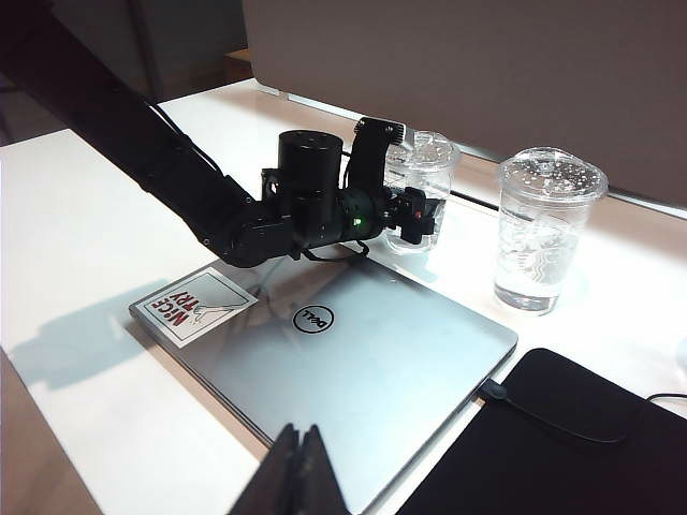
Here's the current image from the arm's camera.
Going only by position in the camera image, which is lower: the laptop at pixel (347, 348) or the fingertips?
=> the fingertips
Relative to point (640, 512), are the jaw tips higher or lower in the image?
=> higher
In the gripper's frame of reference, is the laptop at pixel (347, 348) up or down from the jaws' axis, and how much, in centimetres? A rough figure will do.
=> down: 22
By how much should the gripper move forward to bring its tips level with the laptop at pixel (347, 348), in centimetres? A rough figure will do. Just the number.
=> 27
